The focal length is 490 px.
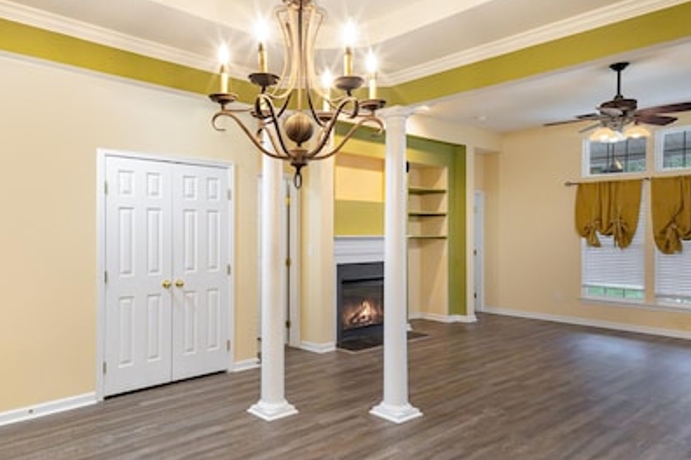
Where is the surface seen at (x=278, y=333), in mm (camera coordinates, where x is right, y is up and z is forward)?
(-569, -858, 4025)

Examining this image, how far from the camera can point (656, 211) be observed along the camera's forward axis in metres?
7.38

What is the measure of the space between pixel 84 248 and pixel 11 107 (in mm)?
1193

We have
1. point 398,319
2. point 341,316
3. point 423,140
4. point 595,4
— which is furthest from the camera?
point 423,140

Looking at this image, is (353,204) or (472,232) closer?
(353,204)

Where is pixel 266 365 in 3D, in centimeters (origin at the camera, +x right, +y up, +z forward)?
(-66, -111, 398)

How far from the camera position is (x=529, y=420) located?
395cm

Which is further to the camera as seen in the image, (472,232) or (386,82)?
(472,232)

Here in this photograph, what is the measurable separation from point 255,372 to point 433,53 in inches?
136

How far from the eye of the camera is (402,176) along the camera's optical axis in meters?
4.10

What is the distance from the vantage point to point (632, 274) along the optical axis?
7.72 meters

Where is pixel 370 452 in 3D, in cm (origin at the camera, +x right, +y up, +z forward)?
(15, -148, 329)

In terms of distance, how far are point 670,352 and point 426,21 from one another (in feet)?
16.9

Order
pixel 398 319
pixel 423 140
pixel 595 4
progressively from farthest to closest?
pixel 423 140, pixel 398 319, pixel 595 4

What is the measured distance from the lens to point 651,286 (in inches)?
295

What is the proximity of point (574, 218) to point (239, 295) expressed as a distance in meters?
5.74

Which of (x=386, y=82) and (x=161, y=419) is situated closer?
(x=161, y=419)

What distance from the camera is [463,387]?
4741 millimetres

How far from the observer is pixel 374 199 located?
7.18 meters

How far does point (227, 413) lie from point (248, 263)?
1.67m

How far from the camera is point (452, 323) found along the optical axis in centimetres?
810

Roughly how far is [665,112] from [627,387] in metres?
2.76

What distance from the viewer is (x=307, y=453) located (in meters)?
3.22
